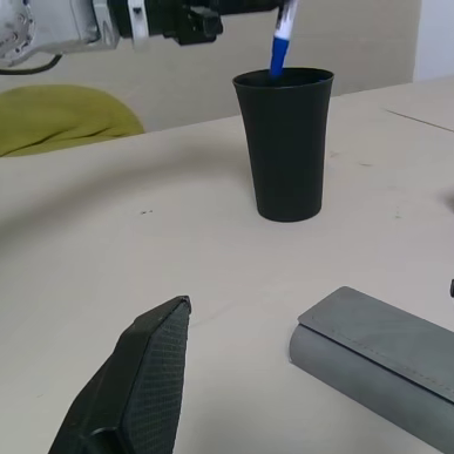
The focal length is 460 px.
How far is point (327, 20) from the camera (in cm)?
114.0
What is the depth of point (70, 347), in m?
0.29
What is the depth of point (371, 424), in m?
0.23
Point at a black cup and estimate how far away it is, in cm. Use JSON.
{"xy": [284, 110], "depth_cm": 35.5}
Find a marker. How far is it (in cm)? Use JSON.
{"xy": [276, 69], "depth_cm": 38.3}
